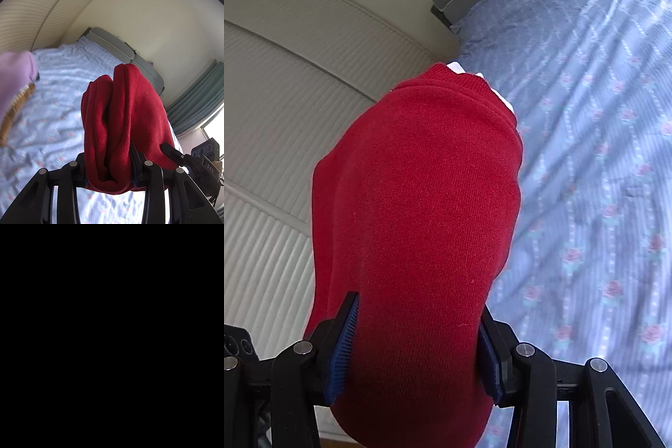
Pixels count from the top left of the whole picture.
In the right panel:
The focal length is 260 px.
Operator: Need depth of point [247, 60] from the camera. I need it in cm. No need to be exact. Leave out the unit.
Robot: 93
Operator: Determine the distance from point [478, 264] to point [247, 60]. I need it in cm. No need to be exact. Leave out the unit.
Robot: 168
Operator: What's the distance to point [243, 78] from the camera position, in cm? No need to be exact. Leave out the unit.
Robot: 91
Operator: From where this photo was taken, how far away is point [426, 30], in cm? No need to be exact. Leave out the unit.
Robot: 171
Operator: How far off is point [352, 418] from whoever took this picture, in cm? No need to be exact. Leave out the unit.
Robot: 8
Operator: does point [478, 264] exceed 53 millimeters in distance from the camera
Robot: yes
